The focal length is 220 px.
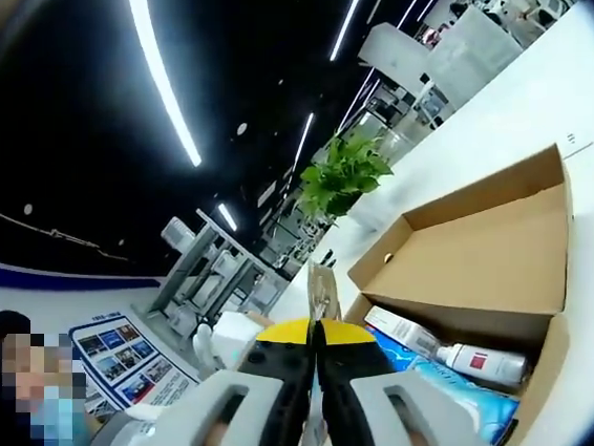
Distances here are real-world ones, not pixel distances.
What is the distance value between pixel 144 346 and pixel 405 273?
2.28 metres

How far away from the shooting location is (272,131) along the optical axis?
3.91 metres

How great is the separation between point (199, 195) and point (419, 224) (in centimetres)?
352.3

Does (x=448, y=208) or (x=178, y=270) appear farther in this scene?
(x=178, y=270)

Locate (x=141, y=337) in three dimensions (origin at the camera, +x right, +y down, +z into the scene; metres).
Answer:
(-1.546, 1.123, 1.545)

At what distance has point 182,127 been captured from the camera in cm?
189.2

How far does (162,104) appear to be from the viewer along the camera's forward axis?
1514 millimetres

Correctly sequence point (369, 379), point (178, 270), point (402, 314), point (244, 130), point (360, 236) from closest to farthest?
point (369, 379) → point (402, 314) → point (360, 236) → point (178, 270) → point (244, 130)

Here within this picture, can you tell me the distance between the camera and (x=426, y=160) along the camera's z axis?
0.70 meters

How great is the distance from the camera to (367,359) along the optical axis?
70mm

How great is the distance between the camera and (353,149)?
26.81 inches

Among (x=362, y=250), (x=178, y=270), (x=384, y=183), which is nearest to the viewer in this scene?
(x=362, y=250)

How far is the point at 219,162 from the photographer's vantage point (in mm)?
3236

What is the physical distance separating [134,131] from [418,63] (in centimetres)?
525.7

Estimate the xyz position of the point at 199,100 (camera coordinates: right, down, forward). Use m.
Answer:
(-1.093, -1.349, 2.000)

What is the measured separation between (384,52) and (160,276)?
6.53 metres

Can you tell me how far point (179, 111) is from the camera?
5.579 ft

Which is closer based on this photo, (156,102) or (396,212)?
(396,212)

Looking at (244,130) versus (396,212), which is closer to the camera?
(396,212)

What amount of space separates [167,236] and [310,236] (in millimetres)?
3436

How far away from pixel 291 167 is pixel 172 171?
3.27m

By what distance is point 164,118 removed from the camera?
1.76 m

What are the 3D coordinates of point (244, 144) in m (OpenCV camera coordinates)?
(-0.904, -1.323, 3.492)
